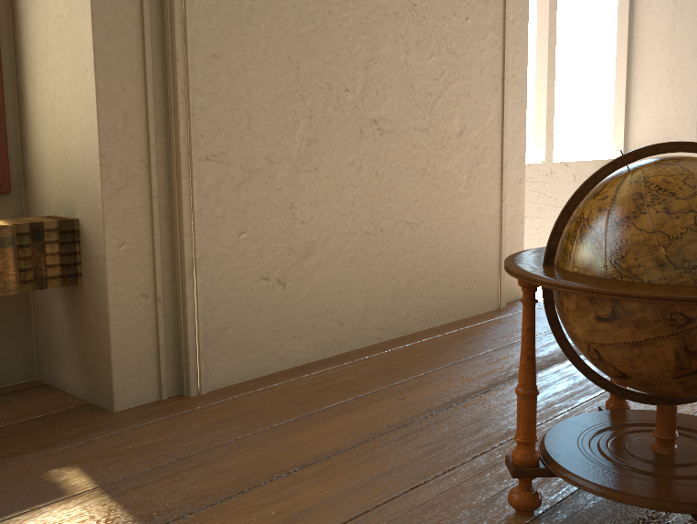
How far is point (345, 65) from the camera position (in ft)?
17.3

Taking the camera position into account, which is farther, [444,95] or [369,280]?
[444,95]

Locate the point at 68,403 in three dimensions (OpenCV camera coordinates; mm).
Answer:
(-1554, 786, 4582)

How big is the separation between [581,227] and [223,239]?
2397 mm

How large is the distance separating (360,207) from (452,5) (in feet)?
5.73

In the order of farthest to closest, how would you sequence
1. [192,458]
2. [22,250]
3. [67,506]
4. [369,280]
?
[369,280] → [22,250] → [192,458] → [67,506]

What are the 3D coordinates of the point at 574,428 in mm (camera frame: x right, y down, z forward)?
(955, 703, 3391)

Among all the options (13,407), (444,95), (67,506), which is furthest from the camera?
(444,95)

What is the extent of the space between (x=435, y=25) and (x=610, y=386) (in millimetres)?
3561

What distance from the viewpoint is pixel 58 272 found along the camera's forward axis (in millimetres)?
4400

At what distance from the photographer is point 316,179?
518cm

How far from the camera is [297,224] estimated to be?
511 cm

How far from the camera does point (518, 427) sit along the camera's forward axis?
311cm

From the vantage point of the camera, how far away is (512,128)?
686 cm

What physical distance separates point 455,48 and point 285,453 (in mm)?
3530

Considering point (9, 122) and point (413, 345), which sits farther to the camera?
point (413, 345)

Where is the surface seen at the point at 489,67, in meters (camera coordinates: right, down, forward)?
(1.12, -1.55, 6.38)

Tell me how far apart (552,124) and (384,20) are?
4.10 meters

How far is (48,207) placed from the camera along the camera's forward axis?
4.68m

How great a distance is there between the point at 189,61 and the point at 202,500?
2332 mm

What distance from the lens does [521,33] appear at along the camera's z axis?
22.3 feet

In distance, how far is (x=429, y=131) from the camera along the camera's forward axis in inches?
234

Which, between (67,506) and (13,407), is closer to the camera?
(67,506)
